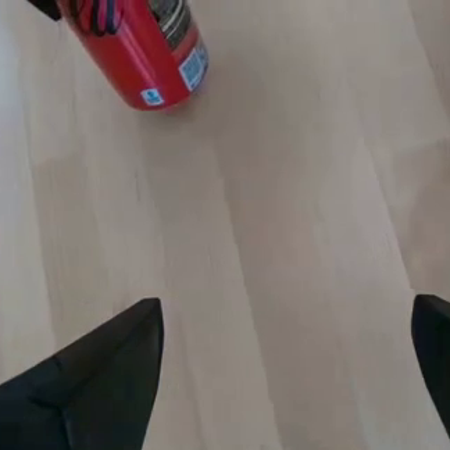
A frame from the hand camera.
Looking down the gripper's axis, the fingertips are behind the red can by 16.6 cm.
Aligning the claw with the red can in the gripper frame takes 6.6 cm left and 8.0 cm up.
